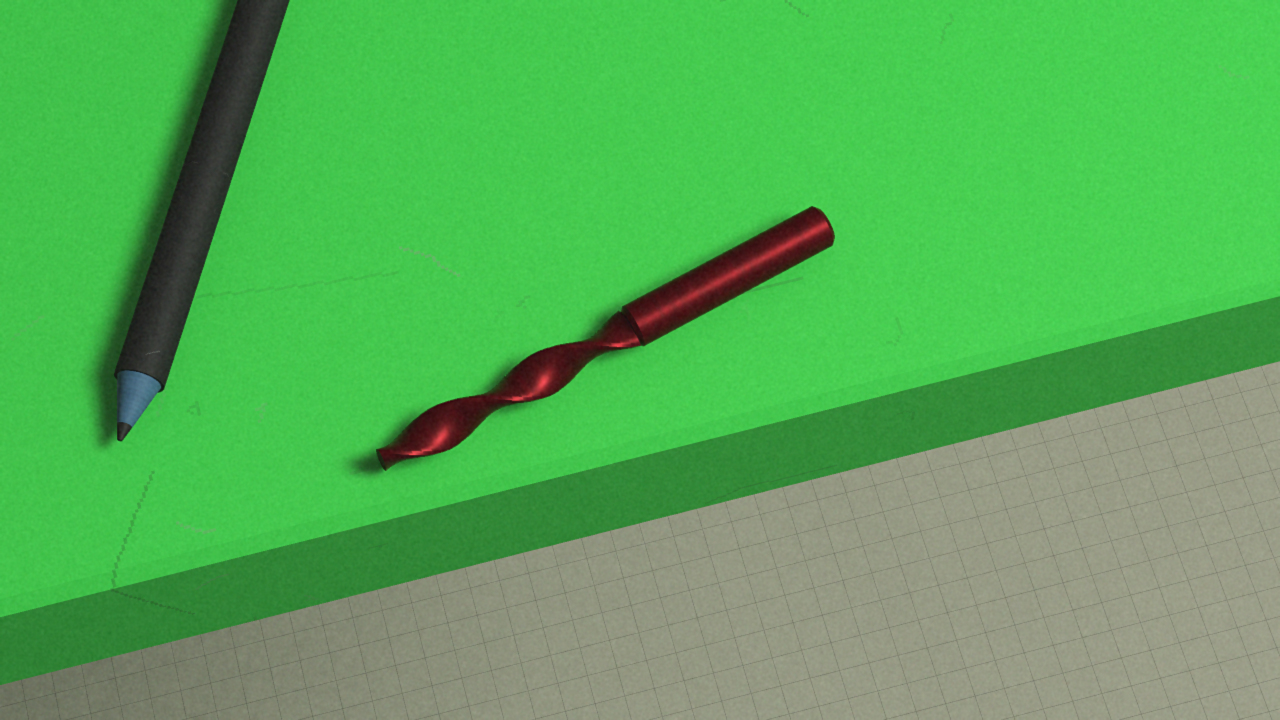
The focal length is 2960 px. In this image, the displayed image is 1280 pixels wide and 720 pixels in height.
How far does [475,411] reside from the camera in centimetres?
44.4

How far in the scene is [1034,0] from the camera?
18.89 inches

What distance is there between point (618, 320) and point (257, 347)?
56 mm

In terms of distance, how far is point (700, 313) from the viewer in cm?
45.2

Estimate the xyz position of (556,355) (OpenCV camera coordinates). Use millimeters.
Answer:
(-13, -1, 447)

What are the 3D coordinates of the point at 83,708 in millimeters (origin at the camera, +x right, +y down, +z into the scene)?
(-238, 149, 1265)

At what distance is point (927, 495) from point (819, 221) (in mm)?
853

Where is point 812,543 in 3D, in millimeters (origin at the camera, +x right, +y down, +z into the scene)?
(75, 80, 1290)

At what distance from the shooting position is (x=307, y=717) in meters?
1.261

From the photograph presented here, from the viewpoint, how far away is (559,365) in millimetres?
448

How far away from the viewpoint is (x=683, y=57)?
1.564 ft

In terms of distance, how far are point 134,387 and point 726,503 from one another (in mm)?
863

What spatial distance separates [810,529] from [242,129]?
0.845 metres

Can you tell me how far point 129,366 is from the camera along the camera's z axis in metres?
0.446

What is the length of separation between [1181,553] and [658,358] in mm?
867

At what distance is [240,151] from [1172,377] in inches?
6.02

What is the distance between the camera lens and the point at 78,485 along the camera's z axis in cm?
44.7

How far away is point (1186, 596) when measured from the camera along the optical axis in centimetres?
127.6
